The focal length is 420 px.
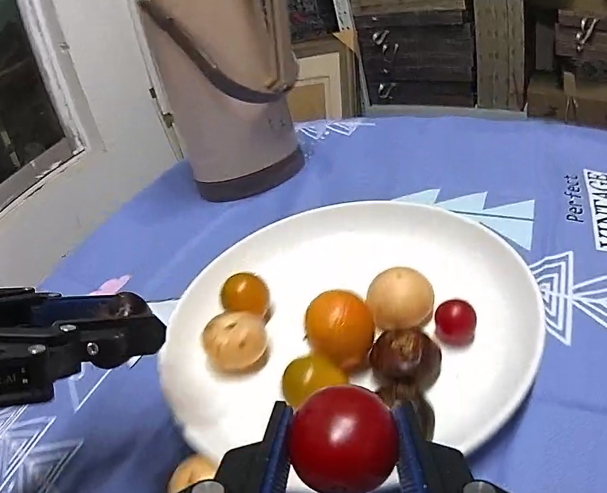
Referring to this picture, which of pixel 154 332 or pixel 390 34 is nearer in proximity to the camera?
pixel 154 332

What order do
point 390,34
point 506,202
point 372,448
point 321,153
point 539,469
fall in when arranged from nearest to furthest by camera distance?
1. point 372,448
2. point 539,469
3. point 506,202
4. point 321,153
5. point 390,34

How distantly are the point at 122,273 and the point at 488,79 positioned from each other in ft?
4.049

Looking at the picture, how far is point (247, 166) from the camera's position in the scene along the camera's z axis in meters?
0.518

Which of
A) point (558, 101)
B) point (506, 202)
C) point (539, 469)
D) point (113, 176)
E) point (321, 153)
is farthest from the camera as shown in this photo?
point (113, 176)

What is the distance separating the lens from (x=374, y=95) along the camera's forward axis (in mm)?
1430

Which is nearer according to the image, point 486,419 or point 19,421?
point 486,419

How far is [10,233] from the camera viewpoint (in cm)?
111.2

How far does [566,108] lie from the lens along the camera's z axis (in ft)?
3.468

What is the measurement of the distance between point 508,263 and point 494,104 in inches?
46.69

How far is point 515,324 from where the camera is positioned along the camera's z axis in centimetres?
23.2

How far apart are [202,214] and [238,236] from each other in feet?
0.340

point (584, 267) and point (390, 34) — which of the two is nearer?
point (584, 267)

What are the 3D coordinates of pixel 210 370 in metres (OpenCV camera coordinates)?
(-0.067, 0.085, 0.278)

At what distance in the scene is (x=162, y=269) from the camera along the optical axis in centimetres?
43.6

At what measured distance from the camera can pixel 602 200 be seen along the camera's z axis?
0.349m

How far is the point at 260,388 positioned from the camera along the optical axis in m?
0.258

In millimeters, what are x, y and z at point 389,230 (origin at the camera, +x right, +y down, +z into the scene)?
(73, -14, 351)

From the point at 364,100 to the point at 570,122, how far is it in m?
0.715

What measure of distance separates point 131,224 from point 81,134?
1067 millimetres

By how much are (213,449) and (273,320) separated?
0.129 m

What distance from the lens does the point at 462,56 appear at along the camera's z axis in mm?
1185

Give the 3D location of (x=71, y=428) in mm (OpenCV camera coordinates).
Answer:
(-194, 138, 277)
